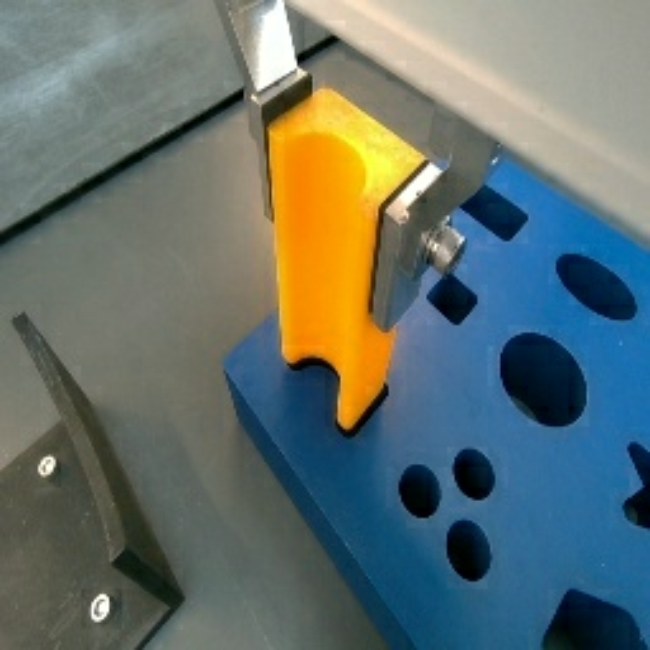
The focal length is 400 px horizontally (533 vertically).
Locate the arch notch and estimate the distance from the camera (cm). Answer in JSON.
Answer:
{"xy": [323, 364], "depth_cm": 20.9}

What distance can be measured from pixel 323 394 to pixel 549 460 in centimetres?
10.9

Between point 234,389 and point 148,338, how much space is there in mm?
107

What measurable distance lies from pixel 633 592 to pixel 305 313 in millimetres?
159

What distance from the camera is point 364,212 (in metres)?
0.115

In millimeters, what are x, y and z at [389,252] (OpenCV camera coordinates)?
(21, -16, 116)

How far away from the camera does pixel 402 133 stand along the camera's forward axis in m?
0.389

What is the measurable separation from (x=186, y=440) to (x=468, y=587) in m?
0.171

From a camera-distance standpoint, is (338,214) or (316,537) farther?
(316,537)

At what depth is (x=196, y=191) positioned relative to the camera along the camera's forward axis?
1.178ft

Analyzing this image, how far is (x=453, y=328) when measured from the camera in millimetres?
220

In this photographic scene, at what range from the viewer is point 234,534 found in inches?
8.71

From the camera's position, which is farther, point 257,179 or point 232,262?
point 257,179

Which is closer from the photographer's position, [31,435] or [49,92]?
[31,435]

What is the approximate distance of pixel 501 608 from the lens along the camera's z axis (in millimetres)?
157

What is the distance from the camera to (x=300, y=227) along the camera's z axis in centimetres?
15.4

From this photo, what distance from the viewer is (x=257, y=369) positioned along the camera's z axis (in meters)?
0.212

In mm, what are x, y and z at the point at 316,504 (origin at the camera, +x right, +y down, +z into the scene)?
(-1, 61, 179)
